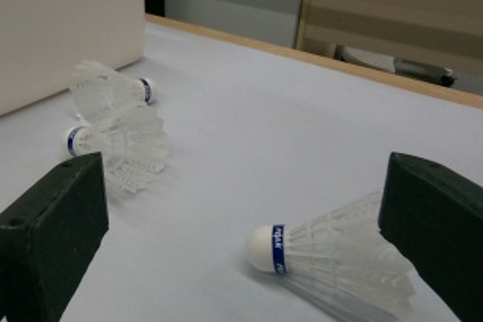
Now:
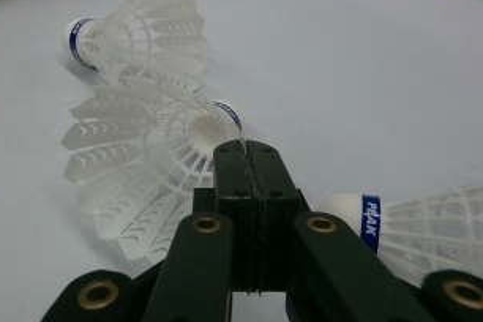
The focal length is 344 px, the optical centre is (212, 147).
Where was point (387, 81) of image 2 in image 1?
[302, 149]
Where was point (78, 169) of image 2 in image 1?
hidden
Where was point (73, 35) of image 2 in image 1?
[70, 139]
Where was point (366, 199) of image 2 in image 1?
[276, 227]
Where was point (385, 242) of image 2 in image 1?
[288, 251]
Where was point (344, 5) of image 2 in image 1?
[272, 97]
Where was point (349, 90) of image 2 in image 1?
[275, 159]
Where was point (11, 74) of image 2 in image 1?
[22, 171]
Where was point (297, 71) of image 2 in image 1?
[236, 149]
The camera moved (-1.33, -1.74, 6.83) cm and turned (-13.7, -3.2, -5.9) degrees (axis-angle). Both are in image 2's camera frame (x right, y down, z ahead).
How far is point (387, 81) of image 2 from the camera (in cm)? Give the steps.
Same point in image 1: (302, 149)
Lens distortion: small
Without the rotation = (302, 149) rotated by (13.7, 3.2, 5.9) degrees = (329, 76)
Disparity in x = 329 - 387 = -58 px
Pixels from centre = 329 - 212 = 117 px
Depth = (focal length · move right - pixels from centre · move ahead) / disparity = (344 · (-1.33) - 117 · 6.83) / (-58) = (-457.52 - 799.11) / (-58) = -1256.63 / (-58) = 21.7 cm
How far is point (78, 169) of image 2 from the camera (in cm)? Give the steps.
Same point in image 1: hidden, so can't triangulate
Estimated depth ≈ 12.1 cm
